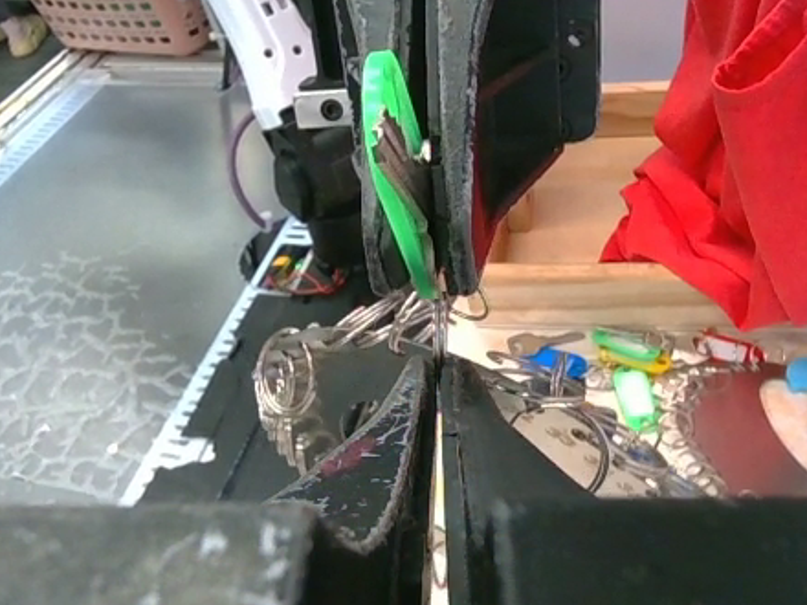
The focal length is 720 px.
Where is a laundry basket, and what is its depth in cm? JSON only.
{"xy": [99, 2], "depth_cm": 84.8}
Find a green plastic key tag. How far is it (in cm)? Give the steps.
Pixel: (633, 384)
Endpoints: (630, 371), (642, 432)
Size in the image = √((642 − 630)² + (432 − 371)²) = 62 px
Real size ≈ 4.1 cm
Distance = focal length × real size / size in the image = 720 × 4.1 / 62 = 47.6 cm
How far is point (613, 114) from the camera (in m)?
0.64
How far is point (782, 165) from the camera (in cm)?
34.2
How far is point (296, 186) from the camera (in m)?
0.48
